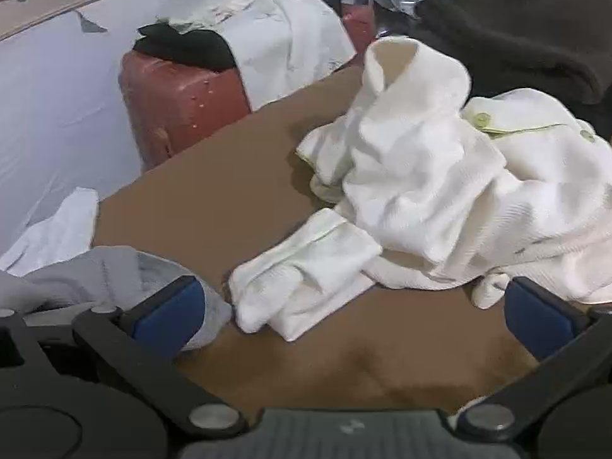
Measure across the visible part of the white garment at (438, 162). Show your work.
Real size ~ 20.3 cm
Opposite edges: (424, 46), (453, 286)
Size in pixels = sqrt((453 - 424)**2 + (286 - 46)**2) = 242 px
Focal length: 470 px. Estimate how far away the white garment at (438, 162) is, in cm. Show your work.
Depth = focal length * real size / size in pixels = 470 * 20.3 / 242 = 39.4 cm
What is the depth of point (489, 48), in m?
0.495
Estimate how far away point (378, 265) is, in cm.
40.1
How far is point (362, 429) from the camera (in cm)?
6.2
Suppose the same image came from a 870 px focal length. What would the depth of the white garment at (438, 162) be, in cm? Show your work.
Depth = focal length * real size / size in pixels = 870 * 20.3 / 242 = 73.0 cm
